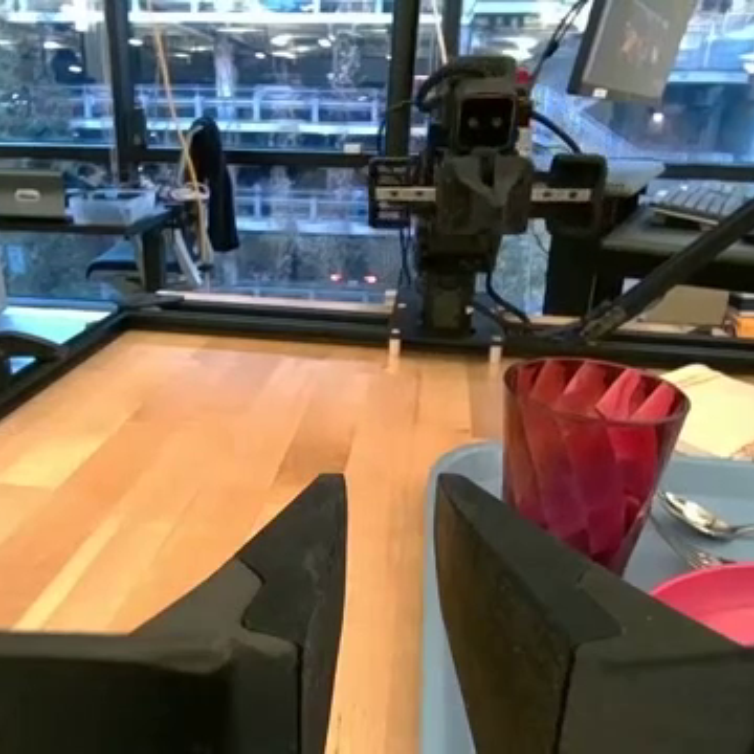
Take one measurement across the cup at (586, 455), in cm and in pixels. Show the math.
True size ≈ 7.5 cm
Endpoints: (506, 423), (656, 483)
Size in the image = √((656 − 506)² + (483 − 423)²) = 162 px
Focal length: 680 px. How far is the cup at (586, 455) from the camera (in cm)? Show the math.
Distance = focal length × true size ÷ size in the image = 680 × 7.5 ÷ 162 = 31.5 cm
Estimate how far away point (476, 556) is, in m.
0.08
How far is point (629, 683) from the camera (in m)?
0.05
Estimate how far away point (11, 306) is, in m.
3.61
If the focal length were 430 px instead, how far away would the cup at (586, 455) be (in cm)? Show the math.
Distance = focal length × true size ÷ size in the image = 430 × 7.5 ÷ 162 = 19.9 cm
